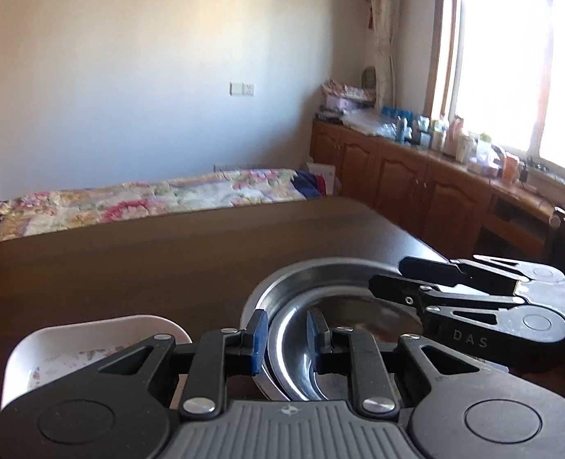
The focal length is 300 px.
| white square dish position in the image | [84, 347] |
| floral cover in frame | yes |
